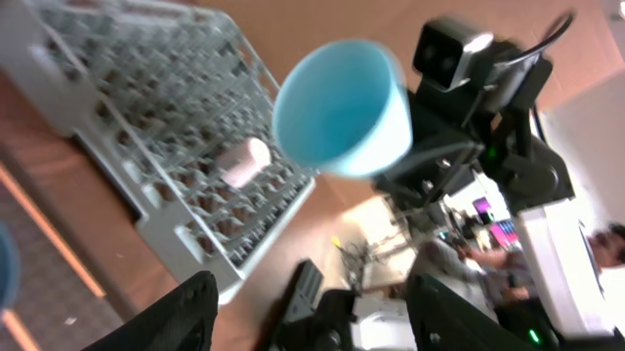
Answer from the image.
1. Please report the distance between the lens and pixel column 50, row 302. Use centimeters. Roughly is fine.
33
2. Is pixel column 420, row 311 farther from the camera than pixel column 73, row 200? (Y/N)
N
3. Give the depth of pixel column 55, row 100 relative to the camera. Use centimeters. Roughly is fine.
41
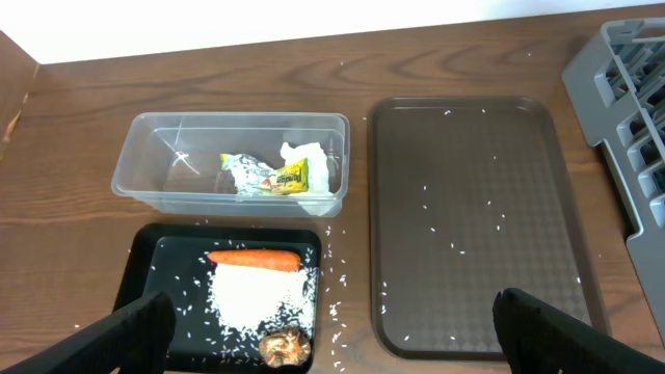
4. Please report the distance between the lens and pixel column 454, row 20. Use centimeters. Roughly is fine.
66
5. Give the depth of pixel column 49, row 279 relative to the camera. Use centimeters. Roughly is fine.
50
